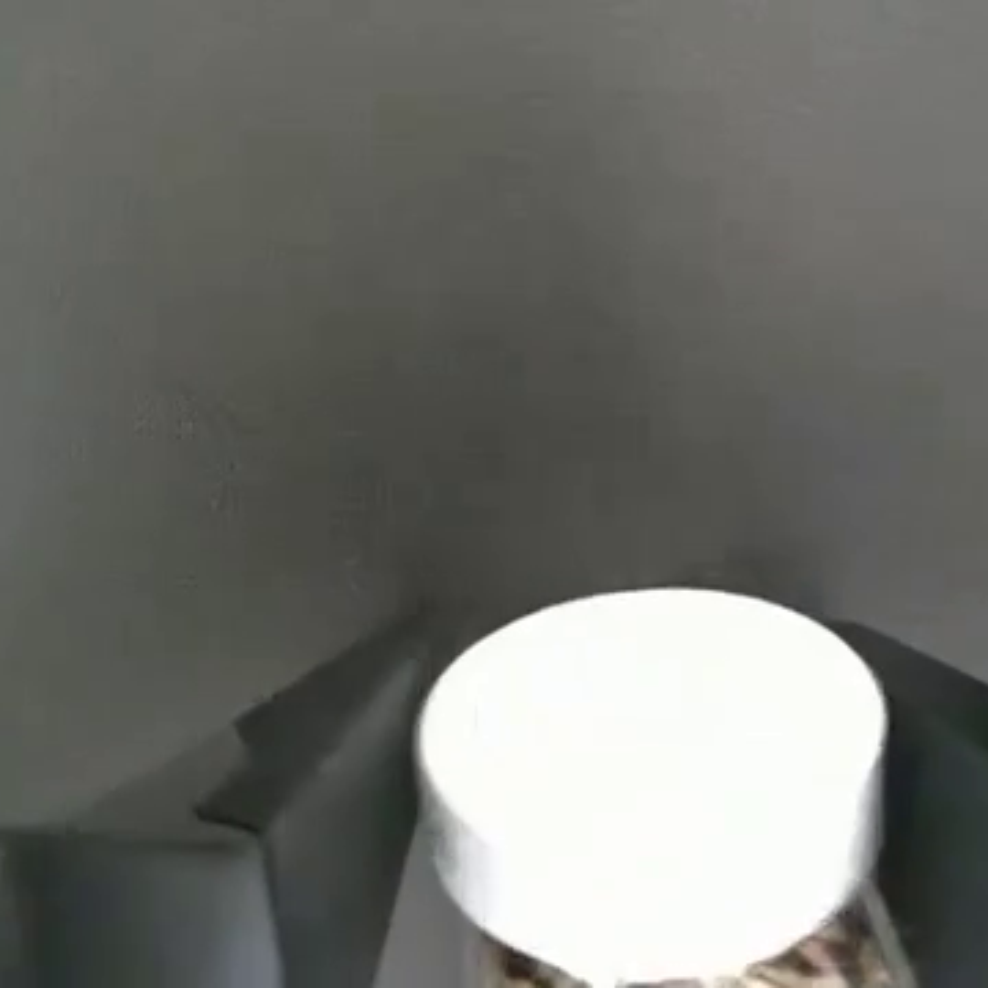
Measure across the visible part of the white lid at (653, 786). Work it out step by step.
Physical size ≈ 4.0 cm
Opposite edges: (424, 786), (876, 786)
Size in pixels = 876 − 424 = 452 px
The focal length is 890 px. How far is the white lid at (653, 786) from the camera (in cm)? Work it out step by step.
Depth = focal length × physical size ÷ size in pixels = 890 × 4.0 ÷ 452 = 7.9 cm
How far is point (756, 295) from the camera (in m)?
0.100
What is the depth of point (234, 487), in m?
0.102
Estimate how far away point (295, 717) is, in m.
0.075
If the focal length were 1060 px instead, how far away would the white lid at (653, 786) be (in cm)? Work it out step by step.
Depth = focal length × physical size ÷ size in pixels = 1060 × 4.0 ÷ 452 = 9.4 cm
